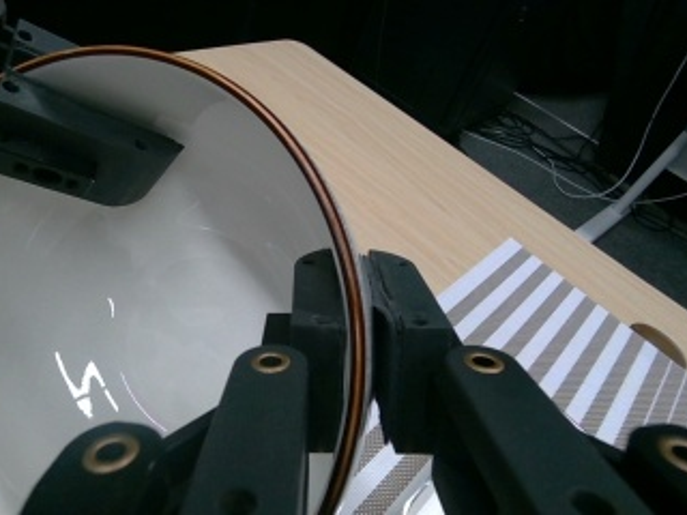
The distance between the camera and the spot at 121,243 comes out to 12 cm.
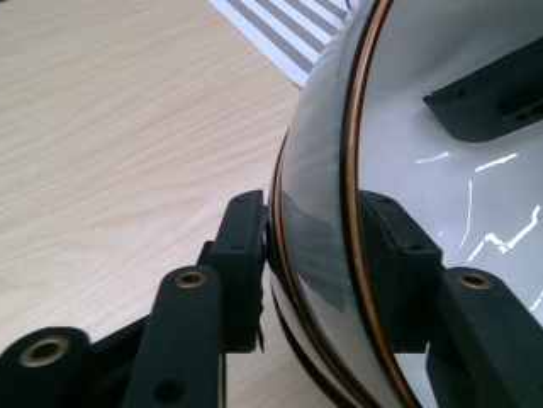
The distance between the camera and the spot at 257,228 comes out to 9 cm.
